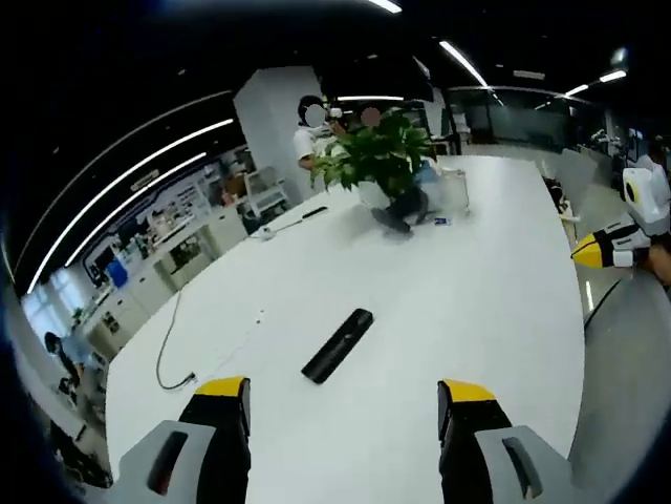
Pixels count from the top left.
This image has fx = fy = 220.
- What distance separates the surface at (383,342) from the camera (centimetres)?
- That's 32.8 cm.
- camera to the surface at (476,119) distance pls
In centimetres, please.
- That's 408.3 cm.
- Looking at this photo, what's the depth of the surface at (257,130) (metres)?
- About 2.634 m.
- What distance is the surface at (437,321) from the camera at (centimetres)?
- 32.7 cm, roughly.
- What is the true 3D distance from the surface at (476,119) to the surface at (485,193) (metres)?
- 5.821 m or so.
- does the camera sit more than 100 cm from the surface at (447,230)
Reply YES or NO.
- NO.
